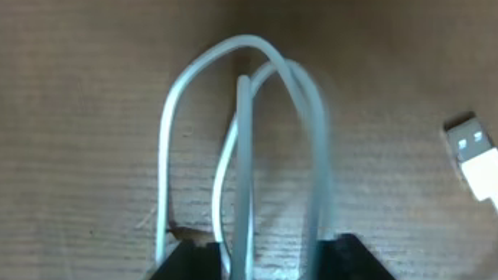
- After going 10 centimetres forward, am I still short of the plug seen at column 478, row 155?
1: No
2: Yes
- 1: No
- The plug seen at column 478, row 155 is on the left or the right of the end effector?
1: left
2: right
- 2: right
